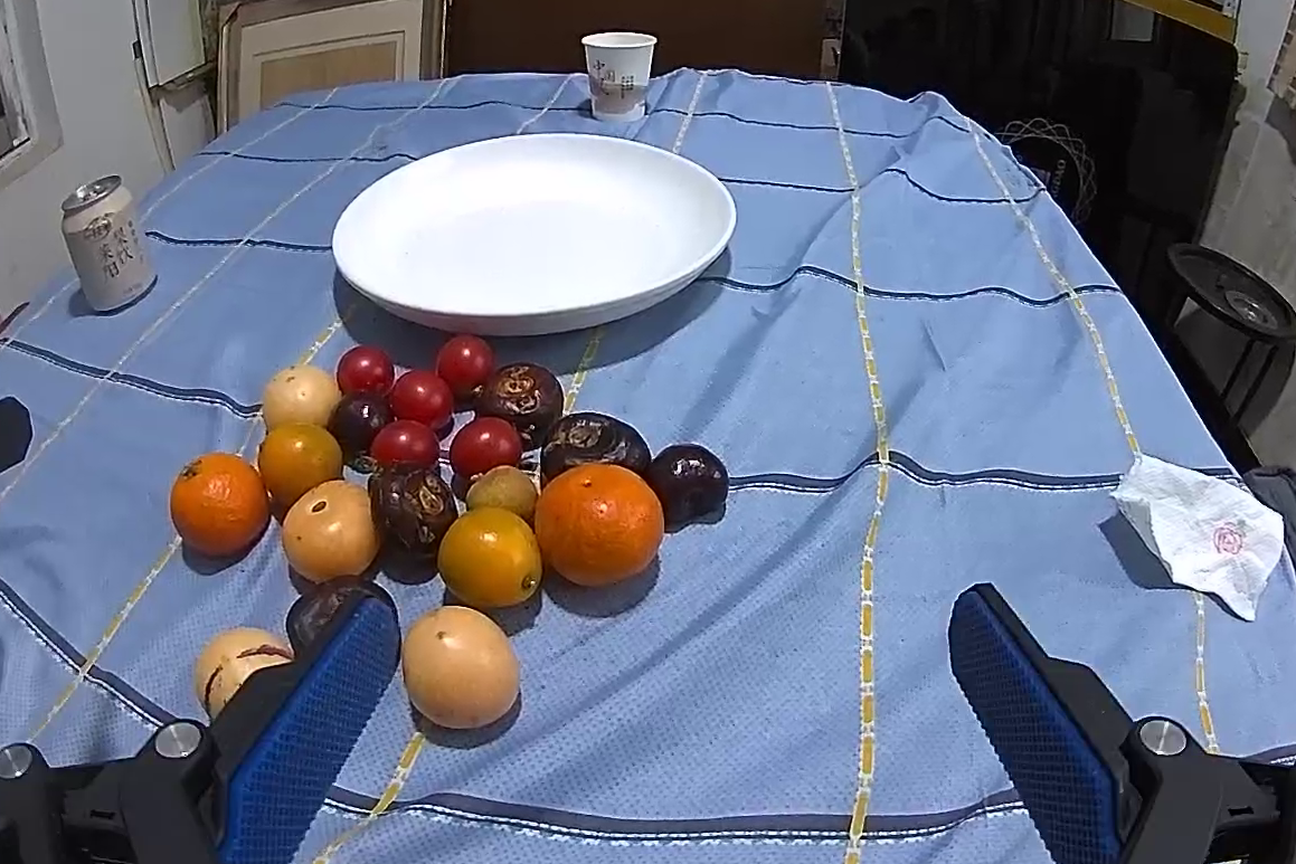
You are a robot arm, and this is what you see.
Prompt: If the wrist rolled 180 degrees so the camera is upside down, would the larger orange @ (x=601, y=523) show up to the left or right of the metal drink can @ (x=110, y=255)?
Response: left

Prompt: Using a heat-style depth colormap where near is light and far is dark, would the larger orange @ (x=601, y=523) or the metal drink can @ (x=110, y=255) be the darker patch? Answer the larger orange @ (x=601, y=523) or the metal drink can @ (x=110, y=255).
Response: the metal drink can

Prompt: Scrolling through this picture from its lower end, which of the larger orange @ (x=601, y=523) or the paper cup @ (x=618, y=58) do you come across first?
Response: the larger orange

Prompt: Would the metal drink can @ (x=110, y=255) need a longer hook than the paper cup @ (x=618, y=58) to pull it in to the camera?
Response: no

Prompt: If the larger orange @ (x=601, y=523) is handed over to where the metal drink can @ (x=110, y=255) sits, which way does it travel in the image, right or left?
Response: left

